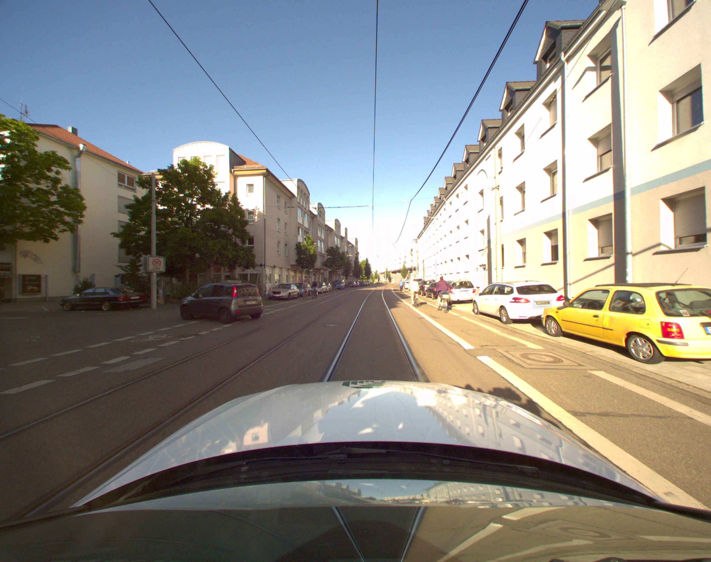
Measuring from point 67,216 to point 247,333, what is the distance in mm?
24749

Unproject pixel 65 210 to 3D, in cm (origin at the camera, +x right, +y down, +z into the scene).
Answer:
(-2615, -601, 2358)

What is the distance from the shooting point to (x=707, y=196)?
21.4ft

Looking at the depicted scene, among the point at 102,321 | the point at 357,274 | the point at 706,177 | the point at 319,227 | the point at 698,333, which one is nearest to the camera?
the point at 698,333

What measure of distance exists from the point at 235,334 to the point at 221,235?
15.3 m

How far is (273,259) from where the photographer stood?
98.2ft

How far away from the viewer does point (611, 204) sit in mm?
9159

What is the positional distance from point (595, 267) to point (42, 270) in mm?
38730

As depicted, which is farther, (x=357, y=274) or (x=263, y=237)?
(x=357, y=274)

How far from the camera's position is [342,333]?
7.66m

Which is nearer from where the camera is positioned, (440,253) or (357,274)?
(440,253)

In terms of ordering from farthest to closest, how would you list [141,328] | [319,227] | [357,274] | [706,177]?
[357,274]
[319,227]
[141,328]
[706,177]

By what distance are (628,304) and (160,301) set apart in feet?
77.6

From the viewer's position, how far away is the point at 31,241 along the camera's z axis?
64.5 feet

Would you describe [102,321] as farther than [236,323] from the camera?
Yes

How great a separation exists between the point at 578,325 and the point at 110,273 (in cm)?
3881

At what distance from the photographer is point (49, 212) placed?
22184 mm

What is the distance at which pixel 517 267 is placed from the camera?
15.4 metres

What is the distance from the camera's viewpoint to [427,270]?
46.4m

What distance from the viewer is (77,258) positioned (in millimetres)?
25211

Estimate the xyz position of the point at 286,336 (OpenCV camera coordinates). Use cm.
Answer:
(-206, 158, 745)

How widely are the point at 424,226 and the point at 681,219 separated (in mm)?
40230

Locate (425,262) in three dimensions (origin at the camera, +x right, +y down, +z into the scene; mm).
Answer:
(11944, -3147, 49325)
